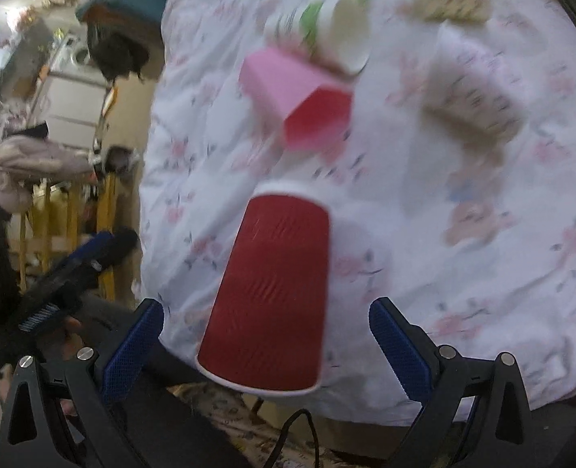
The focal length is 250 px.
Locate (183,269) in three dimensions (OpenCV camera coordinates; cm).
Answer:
(-11.0, 3.8, 24.7)

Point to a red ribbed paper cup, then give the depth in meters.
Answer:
(272, 296), 0.135 meters

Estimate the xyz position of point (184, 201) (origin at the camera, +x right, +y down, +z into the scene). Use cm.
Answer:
(-12.0, -3.7, 27.0)

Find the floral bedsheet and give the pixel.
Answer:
(479, 283)

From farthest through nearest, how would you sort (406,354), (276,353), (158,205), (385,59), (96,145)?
(96,145) > (158,205) > (385,59) > (276,353) > (406,354)

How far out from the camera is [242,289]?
13.8 centimetres

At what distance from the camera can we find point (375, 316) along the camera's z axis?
10.5 cm

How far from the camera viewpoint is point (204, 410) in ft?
1.018

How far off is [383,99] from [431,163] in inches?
2.69

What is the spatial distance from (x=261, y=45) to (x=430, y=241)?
268 millimetres

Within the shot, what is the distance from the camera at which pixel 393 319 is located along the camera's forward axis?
91 millimetres

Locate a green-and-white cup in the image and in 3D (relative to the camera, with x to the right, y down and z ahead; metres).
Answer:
(329, 28), at (0.034, -0.149, 0.135)

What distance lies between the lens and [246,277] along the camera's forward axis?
140 mm

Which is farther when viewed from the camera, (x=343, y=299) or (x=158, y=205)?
(x=158, y=205)

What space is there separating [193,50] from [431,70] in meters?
0.332

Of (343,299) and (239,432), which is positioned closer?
(343,299)

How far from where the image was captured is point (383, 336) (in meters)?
0.096

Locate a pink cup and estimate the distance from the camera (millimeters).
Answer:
(296, 97), 147 millimeters

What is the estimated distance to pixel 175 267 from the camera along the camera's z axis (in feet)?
0.816

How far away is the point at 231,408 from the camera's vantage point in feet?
1.079

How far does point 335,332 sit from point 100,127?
8.727ft
